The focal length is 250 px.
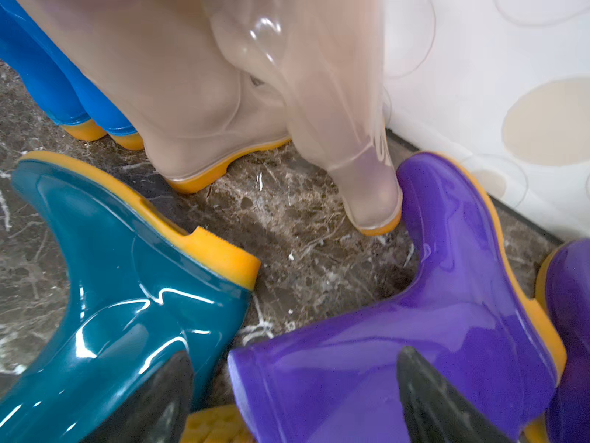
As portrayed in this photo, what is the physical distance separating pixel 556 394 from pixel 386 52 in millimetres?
406

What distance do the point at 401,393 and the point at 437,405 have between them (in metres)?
0.03

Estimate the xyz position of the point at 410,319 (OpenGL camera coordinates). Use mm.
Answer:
(87, -69, -187)

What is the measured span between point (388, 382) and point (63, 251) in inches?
10.50

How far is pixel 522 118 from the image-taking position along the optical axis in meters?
0.31

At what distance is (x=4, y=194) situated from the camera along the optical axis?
0.927ft

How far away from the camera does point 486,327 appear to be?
19.7 cm

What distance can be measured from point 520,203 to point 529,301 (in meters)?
0.20

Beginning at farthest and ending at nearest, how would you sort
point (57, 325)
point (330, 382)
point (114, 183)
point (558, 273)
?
point (558, 273)
point (57, 325)
point (114, 183)
point (330, 382)

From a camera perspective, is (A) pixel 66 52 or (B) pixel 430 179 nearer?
(A) pixel 66 52

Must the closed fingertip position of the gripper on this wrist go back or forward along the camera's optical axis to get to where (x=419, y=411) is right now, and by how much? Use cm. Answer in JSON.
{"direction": "back", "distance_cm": 1.7}

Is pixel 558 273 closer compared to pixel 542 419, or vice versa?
pixel 542 419

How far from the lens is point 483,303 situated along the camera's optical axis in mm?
209

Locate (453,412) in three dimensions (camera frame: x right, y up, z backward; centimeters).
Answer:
(4.2, -4.7, -6.6)

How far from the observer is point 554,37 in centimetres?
25.1

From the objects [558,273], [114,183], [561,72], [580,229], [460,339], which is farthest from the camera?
[580,229]

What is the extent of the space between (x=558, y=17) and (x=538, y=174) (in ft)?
0.57

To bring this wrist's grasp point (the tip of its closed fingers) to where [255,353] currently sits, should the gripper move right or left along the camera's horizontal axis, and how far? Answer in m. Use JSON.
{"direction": "left", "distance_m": 0.024}

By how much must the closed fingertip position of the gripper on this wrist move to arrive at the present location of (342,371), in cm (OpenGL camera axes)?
(3.0, -3.9, -6.4)

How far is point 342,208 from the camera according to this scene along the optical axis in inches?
12.75

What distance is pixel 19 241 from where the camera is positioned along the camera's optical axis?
26.4cm

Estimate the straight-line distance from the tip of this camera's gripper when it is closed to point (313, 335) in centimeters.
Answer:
7.9

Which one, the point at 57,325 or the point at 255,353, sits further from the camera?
the point at 57,325

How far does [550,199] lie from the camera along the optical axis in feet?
1.14

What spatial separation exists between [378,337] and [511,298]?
0.15 meters

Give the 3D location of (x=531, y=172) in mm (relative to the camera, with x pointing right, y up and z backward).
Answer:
(325, 63, -342)

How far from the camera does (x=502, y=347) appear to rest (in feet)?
0.65
